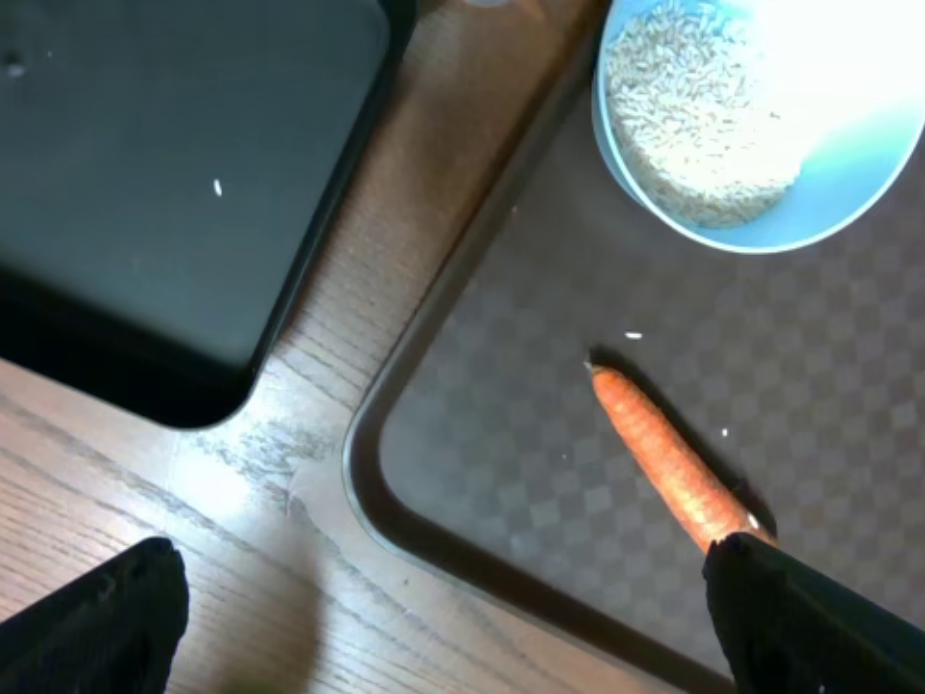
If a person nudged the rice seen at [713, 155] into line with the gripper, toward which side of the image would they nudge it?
left
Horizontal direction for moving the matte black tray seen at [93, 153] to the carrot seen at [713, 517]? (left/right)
right
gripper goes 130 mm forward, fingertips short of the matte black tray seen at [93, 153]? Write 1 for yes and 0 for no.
1
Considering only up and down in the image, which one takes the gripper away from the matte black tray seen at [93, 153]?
down
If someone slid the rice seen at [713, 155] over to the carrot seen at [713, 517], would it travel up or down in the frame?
down
